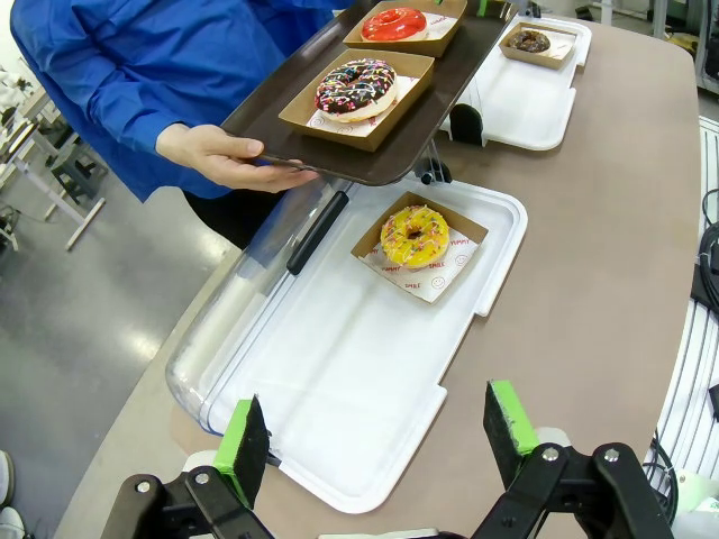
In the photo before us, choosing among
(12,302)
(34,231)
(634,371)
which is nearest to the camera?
(634,371)

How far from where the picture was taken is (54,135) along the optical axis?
12.039 ft

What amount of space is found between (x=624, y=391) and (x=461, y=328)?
0.714ft

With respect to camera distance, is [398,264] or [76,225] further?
[76,225]

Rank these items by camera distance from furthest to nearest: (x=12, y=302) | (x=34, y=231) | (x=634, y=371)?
(x=34, y=231), (x=12, y=302), (x=634, y=371)

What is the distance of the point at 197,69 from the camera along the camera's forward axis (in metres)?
0.565

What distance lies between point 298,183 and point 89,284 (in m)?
2.433

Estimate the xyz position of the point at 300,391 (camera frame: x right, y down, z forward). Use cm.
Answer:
(-7.5, 14.9, 50.5)

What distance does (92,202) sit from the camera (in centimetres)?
275.0

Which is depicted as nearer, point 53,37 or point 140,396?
point 53,37

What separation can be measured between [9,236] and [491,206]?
14.935ft

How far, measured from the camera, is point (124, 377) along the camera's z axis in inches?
70.69

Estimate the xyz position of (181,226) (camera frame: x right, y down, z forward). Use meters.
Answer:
(-1.035, -0.285, 2.215)

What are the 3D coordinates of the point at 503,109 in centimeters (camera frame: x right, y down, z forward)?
(25.6, -29.2, 64.7)

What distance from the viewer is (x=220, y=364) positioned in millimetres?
552

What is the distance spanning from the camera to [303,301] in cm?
57.1

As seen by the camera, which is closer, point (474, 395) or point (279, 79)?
point (474, 395)

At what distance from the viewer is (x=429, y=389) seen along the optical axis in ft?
1.479

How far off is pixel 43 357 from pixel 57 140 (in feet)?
9.404

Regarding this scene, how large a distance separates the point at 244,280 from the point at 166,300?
163.1 cm

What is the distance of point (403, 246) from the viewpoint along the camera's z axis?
53.7 cm

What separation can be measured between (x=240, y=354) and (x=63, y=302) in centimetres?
250.4

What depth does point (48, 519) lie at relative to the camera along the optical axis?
1.471 meters
